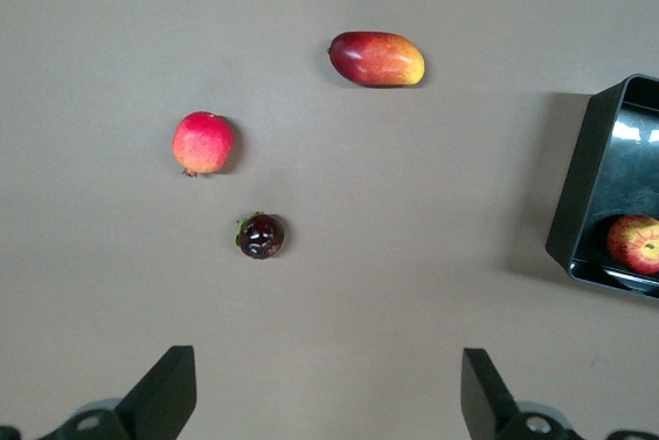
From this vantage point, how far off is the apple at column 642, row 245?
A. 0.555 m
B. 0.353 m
A
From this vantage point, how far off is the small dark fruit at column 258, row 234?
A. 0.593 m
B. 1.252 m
A
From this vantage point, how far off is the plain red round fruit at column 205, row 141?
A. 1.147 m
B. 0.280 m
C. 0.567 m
C
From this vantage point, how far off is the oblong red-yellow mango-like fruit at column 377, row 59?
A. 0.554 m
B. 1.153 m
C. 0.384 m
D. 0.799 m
A
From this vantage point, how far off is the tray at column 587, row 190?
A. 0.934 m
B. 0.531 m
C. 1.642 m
B
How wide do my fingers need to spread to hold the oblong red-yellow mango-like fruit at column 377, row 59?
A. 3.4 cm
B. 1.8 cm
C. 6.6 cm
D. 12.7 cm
C
